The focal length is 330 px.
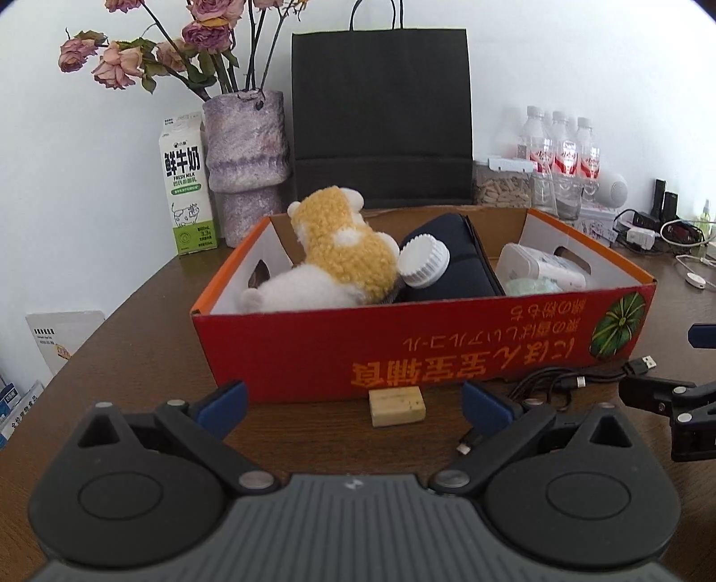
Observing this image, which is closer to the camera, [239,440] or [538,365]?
[239,440]

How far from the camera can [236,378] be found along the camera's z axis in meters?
0.19

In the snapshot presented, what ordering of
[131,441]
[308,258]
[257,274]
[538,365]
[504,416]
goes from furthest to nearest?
1. [257,274]
2. [308,258]
3. [538,365]
4. [504,416]
5. [131,441]

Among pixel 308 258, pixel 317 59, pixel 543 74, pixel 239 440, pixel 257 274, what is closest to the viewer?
pixel 239 440

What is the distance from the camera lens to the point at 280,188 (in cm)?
48.5

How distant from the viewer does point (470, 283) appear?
0.726ft

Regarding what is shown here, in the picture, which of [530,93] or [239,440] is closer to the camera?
[239,440]

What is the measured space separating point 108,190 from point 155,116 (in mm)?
195

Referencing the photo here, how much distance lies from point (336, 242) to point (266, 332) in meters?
0.09

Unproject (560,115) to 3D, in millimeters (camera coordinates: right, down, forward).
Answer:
(380, -341, 462)

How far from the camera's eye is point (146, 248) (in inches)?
23.80

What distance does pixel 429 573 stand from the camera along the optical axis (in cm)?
3.6

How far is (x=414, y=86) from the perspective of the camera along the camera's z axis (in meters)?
0.39

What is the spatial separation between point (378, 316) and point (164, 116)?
0.60 metres

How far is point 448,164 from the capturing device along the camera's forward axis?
17.18 inches

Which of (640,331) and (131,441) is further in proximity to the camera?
(640,331)

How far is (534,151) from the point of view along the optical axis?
476 mm

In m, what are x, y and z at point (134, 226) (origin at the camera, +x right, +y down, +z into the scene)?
(-0.466, -0.155, 0.581)

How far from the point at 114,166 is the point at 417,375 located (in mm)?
704

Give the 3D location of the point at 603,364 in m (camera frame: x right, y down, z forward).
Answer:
(0.197, 0.051, 0.210)

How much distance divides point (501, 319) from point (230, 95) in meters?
0.44

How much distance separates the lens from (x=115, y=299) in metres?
0.66

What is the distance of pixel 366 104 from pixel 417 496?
468 mm
